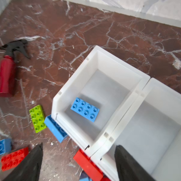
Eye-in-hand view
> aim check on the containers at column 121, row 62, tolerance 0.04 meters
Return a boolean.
False
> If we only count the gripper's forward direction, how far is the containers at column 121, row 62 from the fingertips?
0.138 meters.
